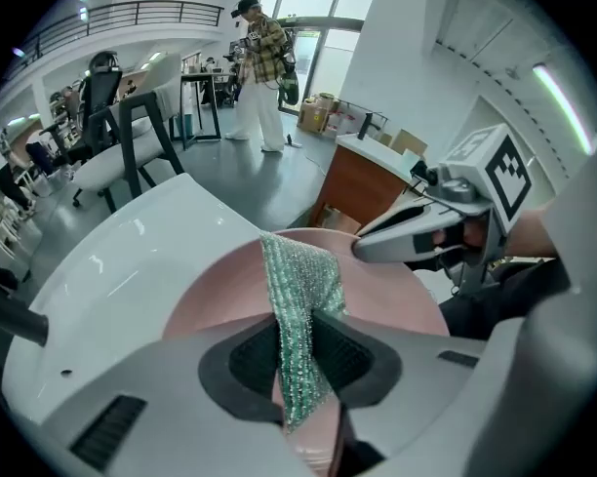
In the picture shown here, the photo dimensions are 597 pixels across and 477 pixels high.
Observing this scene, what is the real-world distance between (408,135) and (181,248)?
3474mm

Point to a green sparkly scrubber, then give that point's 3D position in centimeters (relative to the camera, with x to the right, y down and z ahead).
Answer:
(300, 295), at (0.2, 4.0, 9.9)

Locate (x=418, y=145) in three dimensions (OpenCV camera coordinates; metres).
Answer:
(2.264, -1.747, 2.032)

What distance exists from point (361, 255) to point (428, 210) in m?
0.081

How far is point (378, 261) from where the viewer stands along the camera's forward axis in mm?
131

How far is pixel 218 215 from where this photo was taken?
0.639 feet

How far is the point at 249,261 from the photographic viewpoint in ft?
0.430

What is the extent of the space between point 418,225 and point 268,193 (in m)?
1.059

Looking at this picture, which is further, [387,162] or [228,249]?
[387,162]

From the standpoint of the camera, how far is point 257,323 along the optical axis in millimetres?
82

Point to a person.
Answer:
(260, 64)

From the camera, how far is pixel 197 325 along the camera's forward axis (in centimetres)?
10.7

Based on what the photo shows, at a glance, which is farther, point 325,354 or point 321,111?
point 321,111

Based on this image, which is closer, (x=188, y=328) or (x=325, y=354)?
(x=325, y=354)

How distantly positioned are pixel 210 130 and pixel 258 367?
236.8cm

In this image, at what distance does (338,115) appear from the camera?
7.206 feet

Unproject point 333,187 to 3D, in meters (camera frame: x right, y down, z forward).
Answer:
(0.203, -0.299, 0.826)

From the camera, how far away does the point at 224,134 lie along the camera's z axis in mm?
1545

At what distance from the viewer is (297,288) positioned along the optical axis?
0.324 feet
